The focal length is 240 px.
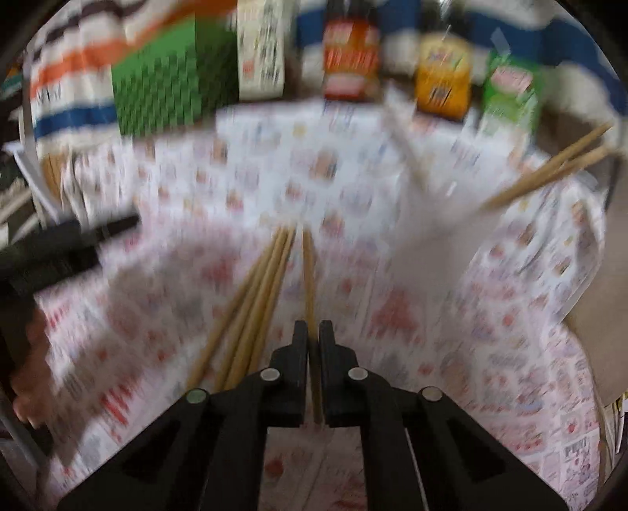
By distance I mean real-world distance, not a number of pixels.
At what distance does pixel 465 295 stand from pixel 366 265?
111 mm

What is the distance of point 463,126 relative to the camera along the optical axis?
18.5 cm

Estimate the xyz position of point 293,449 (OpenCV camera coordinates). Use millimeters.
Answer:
(-11, 108, 111)

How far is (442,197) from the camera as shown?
0.711 feet

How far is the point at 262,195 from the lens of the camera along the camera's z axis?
277mm

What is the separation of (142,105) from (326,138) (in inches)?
9.56

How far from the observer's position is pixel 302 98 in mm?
251

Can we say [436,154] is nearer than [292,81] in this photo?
Yes

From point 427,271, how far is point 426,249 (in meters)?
0.022

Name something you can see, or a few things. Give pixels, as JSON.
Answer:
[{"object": "single wooden chopstick", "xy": [309, 275]}, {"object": "clear holder", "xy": [435, 224]}, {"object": "green carton", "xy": [506, 98]}]

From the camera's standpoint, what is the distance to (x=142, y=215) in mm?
339

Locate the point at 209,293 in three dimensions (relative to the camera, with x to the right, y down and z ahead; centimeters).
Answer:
(-9.6, 2.7, 20.9)

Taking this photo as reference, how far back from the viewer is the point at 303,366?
0.082 metres

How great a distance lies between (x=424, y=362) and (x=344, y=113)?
22.8 cm

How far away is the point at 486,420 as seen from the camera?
11.0 cm

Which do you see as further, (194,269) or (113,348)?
(194,269)

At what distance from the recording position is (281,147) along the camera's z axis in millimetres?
232

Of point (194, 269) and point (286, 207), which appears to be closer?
point (194, 269)
